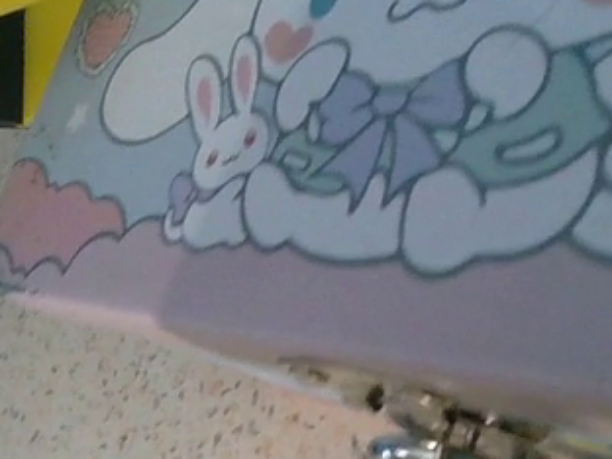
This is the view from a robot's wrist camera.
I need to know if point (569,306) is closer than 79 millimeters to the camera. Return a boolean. true
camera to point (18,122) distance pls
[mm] 238 millimeters
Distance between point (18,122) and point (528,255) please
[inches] 8.2 inches
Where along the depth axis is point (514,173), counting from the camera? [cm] 6.7 centimeters
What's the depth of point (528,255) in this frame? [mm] 63 millimeters
